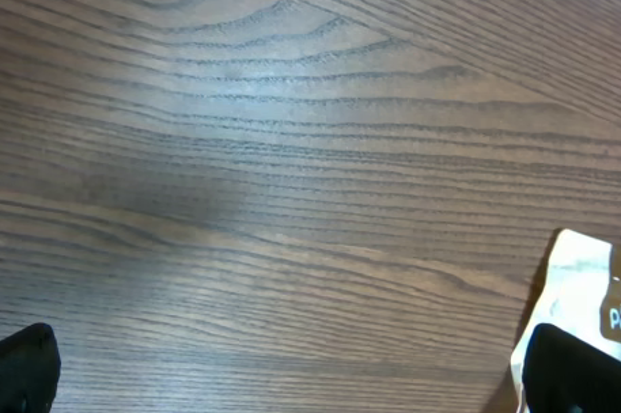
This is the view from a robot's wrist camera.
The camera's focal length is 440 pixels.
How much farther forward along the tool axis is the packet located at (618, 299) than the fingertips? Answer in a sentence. Counting only the direction the gripper points, the packet located at (618, 299) is ahead of the jaw tips by 20.6 centimeters.
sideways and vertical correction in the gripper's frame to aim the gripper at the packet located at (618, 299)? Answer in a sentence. The sideways and vertical offset from the gripper's axis to the packet located at (618, 299) is 26.8 centimeters to the right and 15.9 centimeters down.
